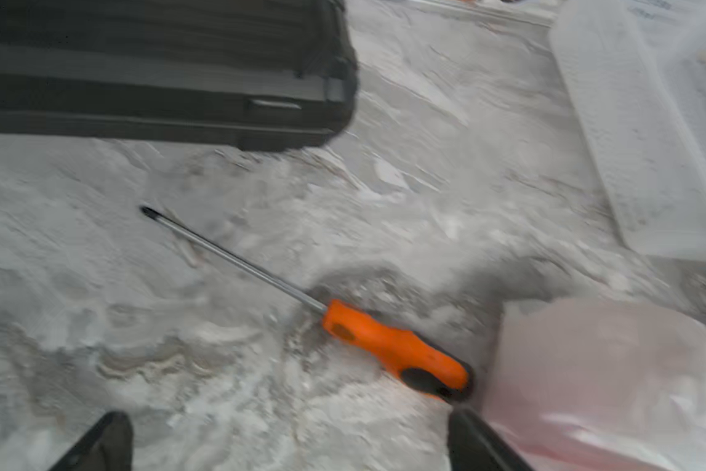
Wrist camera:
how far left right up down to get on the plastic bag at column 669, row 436 That's 19.3 centimetres to the right and 10.9 centimetres down.
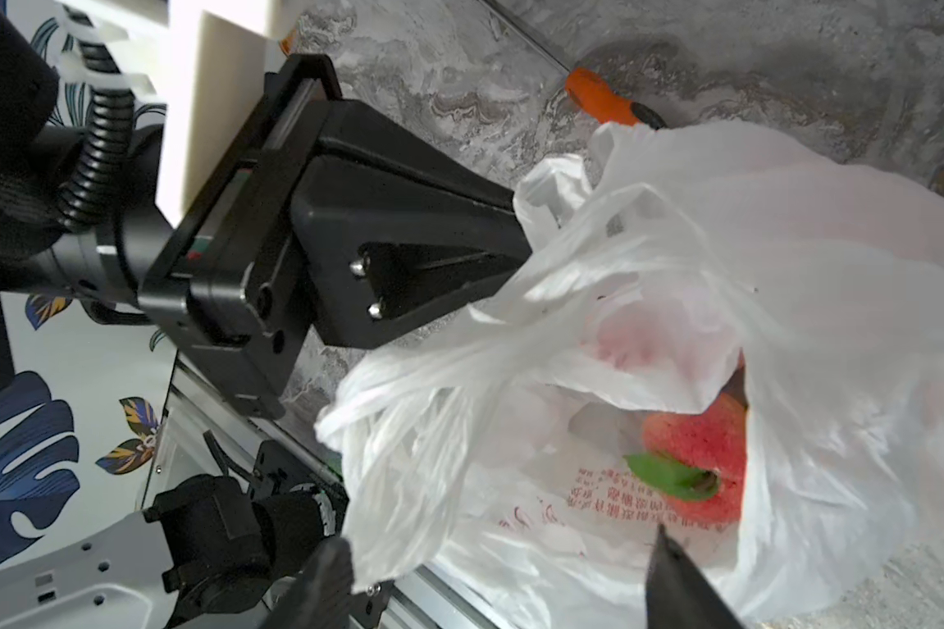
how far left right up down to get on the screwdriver That's 5.9 centimetres to the right and 1.3 centimetres up.
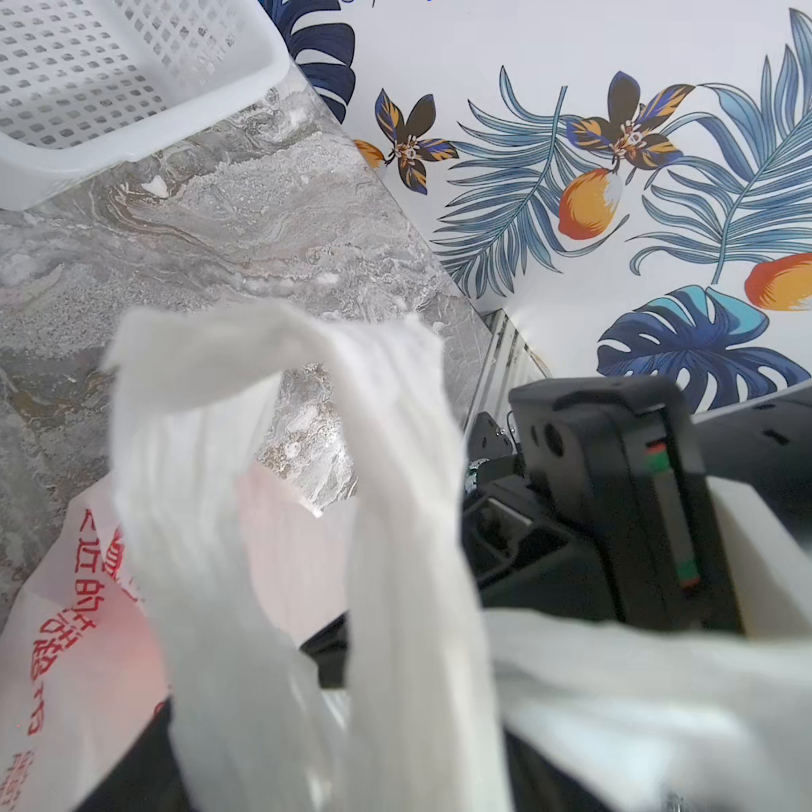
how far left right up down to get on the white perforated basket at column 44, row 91 That's 22.8 centimetres to the left and 11.6 centimetres up.
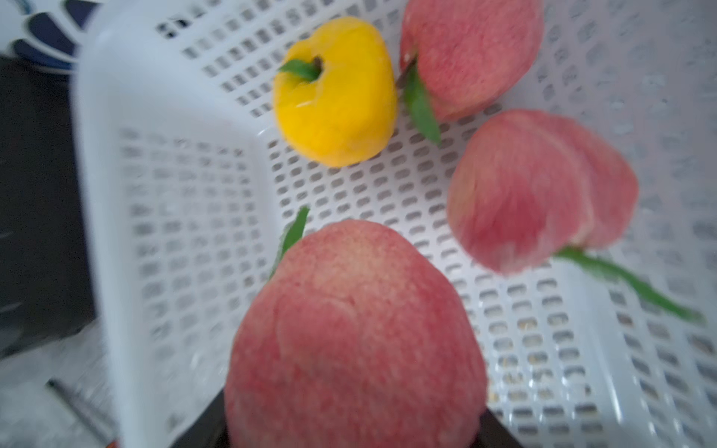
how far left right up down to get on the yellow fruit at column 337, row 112 That's 0.7 centimetres to the left and 7.5 centimetres up.
